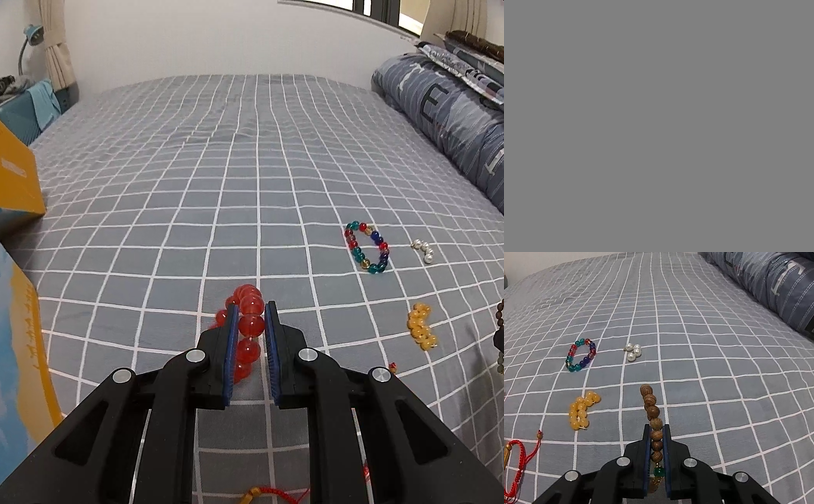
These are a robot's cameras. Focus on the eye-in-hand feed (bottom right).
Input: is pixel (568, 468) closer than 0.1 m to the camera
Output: No.
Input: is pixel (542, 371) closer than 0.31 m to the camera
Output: Yes.
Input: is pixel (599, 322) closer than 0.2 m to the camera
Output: No.
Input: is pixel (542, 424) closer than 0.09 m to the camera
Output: No.
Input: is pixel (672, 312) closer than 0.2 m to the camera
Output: No.
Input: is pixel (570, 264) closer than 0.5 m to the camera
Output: No.
